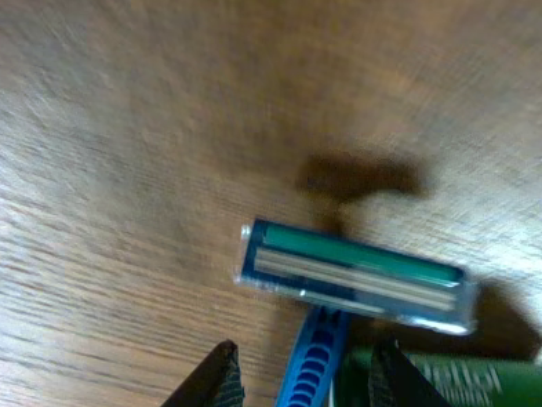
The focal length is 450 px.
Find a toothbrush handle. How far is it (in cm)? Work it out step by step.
Position in the image: (315, 358)
Endpoints: (286, 376), (327, 389)
Span in pixels = √((327 − 286)² + (389 − 376)²) = 43 px
Physical span ≈ 1.0 cm
Distance = focal length × physical span / span in pixels = 450 × 1.0 / 43 = 10.5 cm
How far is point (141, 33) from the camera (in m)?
0.074
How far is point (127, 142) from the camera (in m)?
0.085
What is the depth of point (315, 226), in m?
0.094
